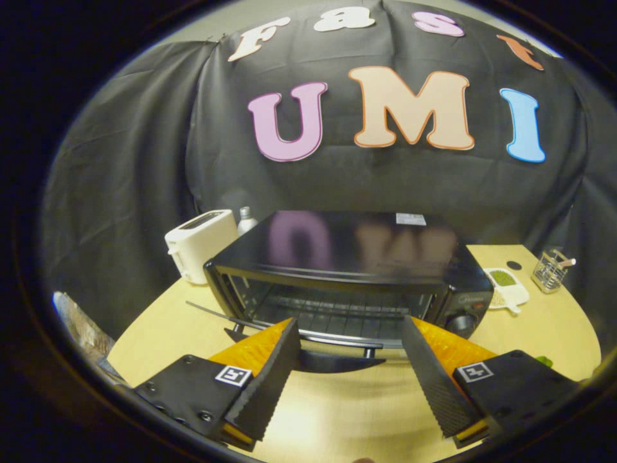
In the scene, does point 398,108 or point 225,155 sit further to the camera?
point 225,155

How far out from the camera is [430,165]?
517 millimetres

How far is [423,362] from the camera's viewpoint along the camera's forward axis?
0.080 meters

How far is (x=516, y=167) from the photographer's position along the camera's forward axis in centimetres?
38.4

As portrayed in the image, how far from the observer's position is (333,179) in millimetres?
662

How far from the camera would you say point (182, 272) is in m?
0.509

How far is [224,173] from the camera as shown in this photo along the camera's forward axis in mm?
797

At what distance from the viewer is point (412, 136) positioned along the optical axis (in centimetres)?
50.0

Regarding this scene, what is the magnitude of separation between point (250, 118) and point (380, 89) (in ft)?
1.523

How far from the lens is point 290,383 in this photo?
0.246 meters

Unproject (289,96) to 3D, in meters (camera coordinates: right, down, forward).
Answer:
(-0.096, -0.518, 0.574)

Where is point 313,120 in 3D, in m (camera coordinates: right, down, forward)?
(-0.005, -0.404, 0.588)

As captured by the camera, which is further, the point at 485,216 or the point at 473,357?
the point at 485,216

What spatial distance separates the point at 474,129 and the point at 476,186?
0.690 feet

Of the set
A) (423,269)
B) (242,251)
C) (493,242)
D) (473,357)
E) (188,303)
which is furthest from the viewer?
(493,242)

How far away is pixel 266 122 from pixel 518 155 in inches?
33.91

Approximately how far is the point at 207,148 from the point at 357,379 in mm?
991
